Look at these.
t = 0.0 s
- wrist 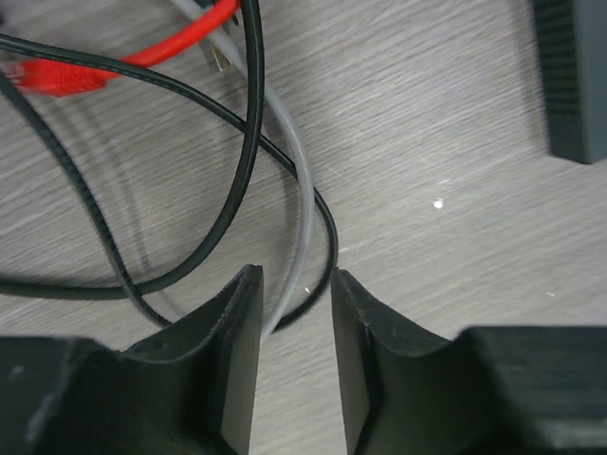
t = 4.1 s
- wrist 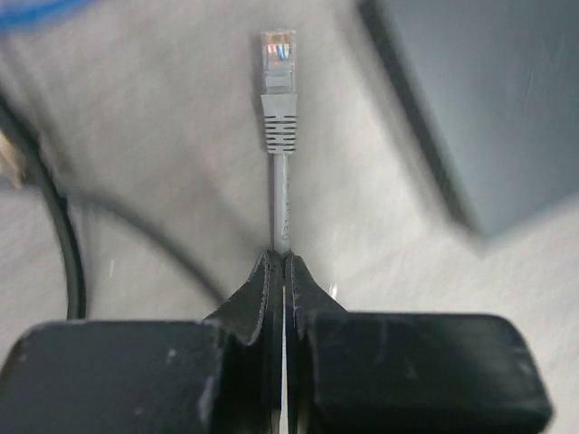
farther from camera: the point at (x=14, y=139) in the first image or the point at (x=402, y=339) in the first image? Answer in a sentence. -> Between the point at (x=14, y=139) in the first image and the point at (x=402, y=339) in the first image, the greater distance from the camera belongs to the point at (x=14, y=139) in the first image.
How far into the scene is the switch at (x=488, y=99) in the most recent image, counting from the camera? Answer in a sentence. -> Looking through the camera, the switch at (x=488, y=99) in the most recent image is about 11.7 cm away.
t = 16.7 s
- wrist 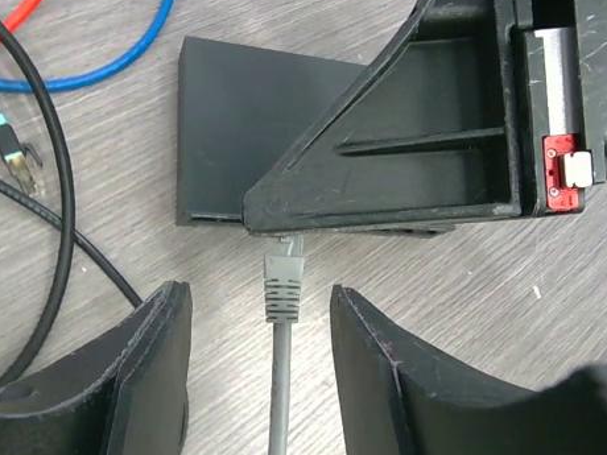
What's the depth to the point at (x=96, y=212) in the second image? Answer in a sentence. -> From the lens, the point at (x=96, y=212) in the second image is about 14.3 cm away.
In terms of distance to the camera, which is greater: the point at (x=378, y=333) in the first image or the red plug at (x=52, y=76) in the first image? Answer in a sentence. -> Given the point at (x=378, y=333) in the first image and the red plug at (x=52, y=76) in the first image, the farther one from the lens is the red plug at (x=52, y=76) in the first image.
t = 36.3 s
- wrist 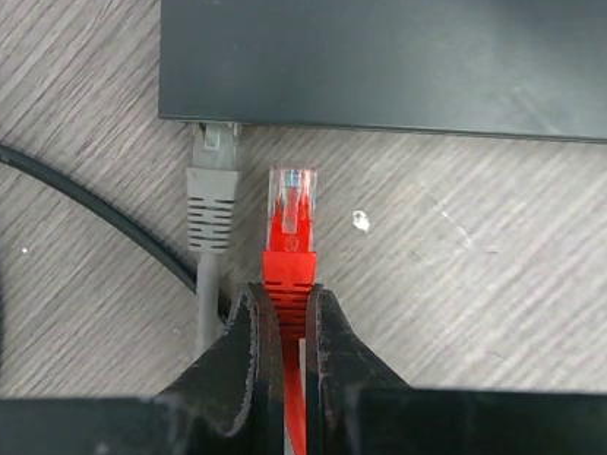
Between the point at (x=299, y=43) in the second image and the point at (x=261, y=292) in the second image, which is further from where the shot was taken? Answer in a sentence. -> Between the point at (x=261, y=292) in the second image and the point at (x=299, y=43) in the second image, the greater distance from the camera belongs to the point at (x=299, y=43) in the second image.
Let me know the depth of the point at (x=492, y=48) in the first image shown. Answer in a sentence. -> The range from the camera to the point at (x=492, y=48) in the first image shown is 16.4 cm.
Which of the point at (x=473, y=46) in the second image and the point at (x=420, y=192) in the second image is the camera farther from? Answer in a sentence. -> Out of the point at (x=473, y=46) in the second image and the point at (x=420, y=192) in the second image, the one further from the camera is the point at (x=420, y=192) in the second image.
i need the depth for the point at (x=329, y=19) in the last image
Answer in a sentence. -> The photo places the point at (x=329, y=19) in the last image at a depth of 13.1 cm.
